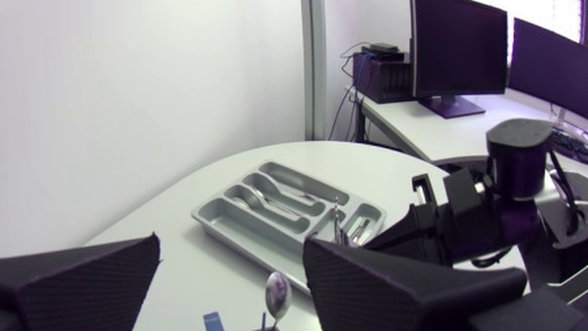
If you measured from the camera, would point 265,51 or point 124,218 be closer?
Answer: Point 124,218
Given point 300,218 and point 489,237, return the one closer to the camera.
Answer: Point 489,237
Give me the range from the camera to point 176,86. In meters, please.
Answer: Around 0.751 meters
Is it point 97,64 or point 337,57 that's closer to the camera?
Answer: Point 97,64
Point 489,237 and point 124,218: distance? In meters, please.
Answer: Around 0.779 meters
